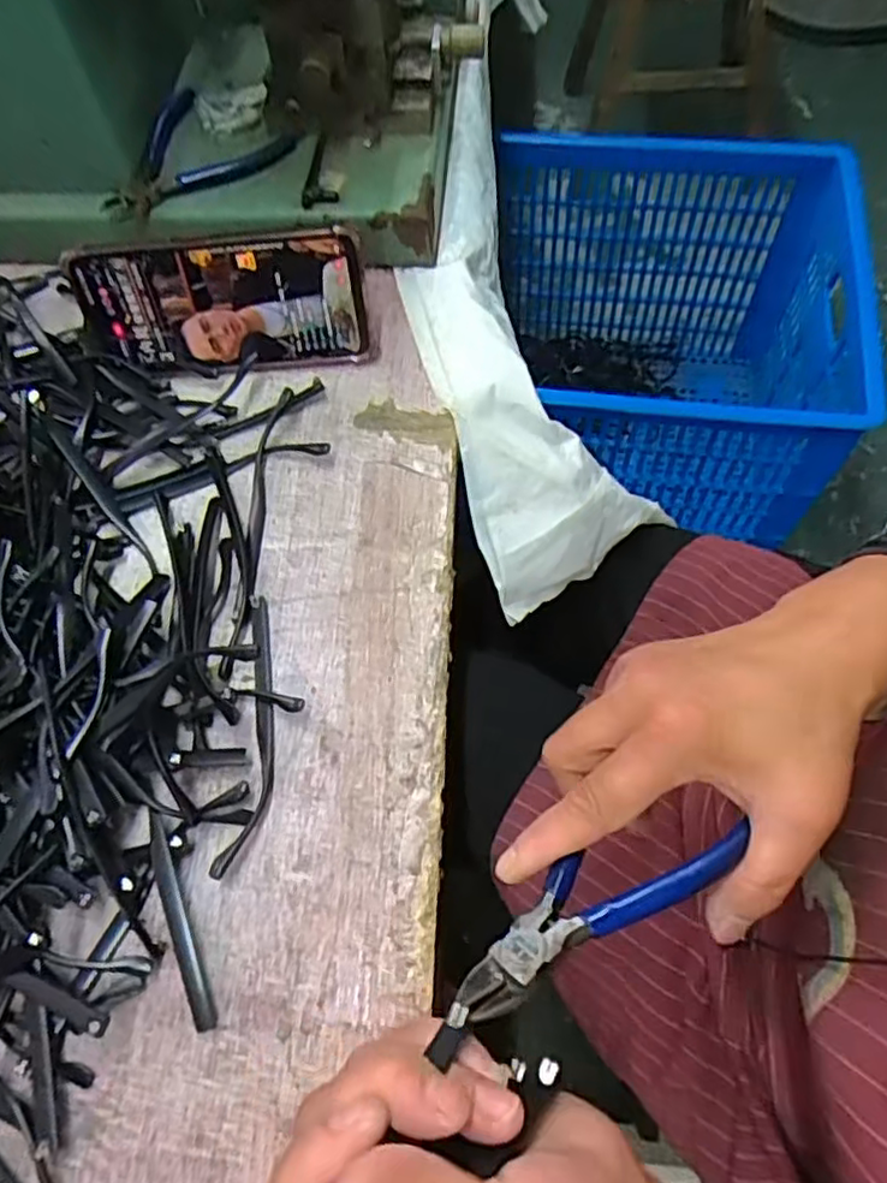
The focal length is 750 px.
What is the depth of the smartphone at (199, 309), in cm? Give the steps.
Edges: (83, 319), (363, 290)
Real span across the view ≈ 16.3 cm
Span in pixels = √((363 - 83)² + (319 - 290)²) = 281 px
Depth = focal length × real span / span in pixels = 750 × 16.3 / 281 = 43.5 cm
